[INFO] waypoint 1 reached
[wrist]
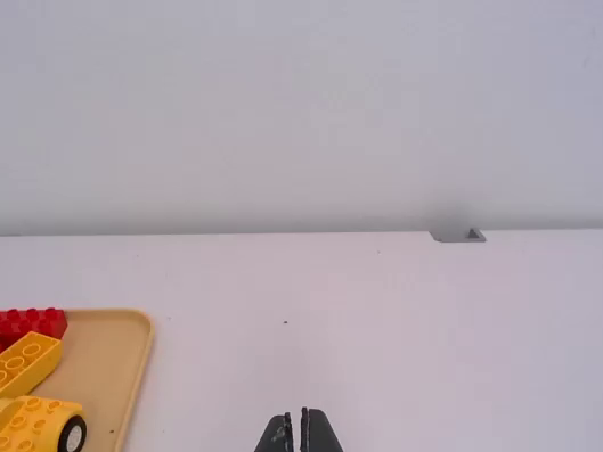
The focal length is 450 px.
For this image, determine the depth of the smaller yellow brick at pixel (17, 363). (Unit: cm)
around 33.3 centimetres

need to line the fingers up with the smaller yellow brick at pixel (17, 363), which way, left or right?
left

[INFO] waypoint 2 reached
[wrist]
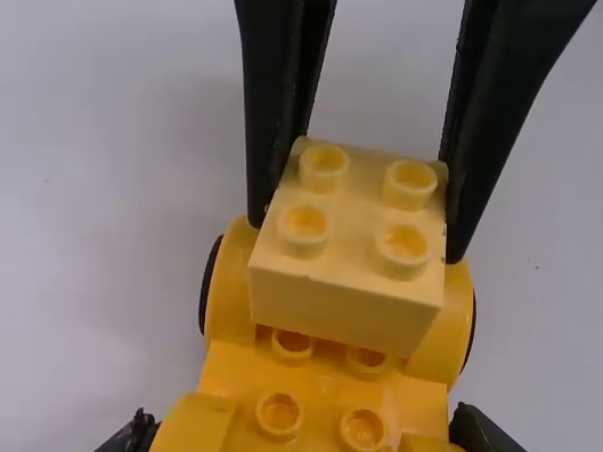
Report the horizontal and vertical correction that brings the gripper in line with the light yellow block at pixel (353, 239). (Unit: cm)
right 1.2 centimetres, then up 4.3 centimetres

